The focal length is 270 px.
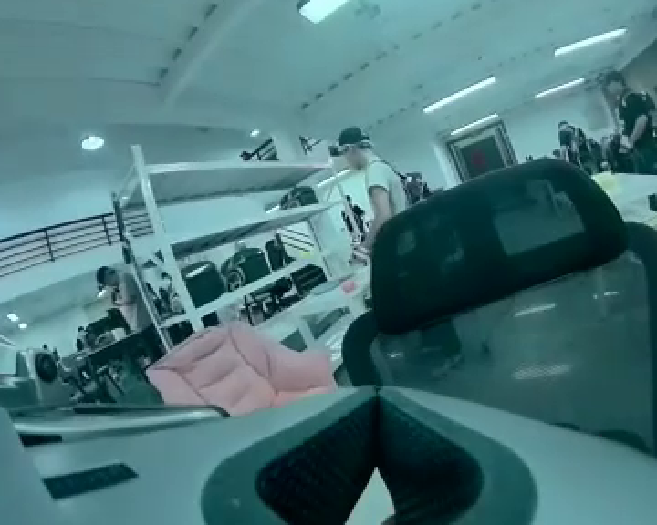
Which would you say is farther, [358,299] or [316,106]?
[316,106]

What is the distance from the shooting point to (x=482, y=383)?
0.35 m

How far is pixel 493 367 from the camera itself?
1.149 ft

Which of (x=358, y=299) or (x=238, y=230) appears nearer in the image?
(x=358, y=299)

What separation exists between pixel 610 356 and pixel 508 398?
0.557 ft

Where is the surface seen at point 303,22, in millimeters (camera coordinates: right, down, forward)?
(-293, -2086, 1958)

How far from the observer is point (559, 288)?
31.0 centimetres

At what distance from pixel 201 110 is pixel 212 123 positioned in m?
0.18

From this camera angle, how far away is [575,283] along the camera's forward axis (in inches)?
11.69

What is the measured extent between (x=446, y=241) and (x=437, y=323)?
0.13 metres

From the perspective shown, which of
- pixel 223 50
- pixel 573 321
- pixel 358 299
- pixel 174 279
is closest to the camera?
pixel 573 321

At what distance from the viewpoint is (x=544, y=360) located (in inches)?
12.47

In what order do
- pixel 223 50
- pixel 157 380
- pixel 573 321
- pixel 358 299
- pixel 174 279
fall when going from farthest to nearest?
pixel 223 50 → pixel 358 299 → pixel 174 279 → pixel 157 380 → pixel 573 321

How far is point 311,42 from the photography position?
227.1 cm

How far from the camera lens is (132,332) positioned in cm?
285.3

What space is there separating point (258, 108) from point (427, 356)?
11.598 ft

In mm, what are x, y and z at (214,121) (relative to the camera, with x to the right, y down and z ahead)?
(-1259, -1489, 2710)

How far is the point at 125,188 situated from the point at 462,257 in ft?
6.86

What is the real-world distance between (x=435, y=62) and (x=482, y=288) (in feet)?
13.11

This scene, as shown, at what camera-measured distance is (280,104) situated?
3326 millimetres

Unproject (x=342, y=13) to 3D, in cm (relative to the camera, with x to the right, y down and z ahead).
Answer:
(3.8, -221.6, 194.1)

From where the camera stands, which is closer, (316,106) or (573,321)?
(573,321)

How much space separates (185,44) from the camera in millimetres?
1771
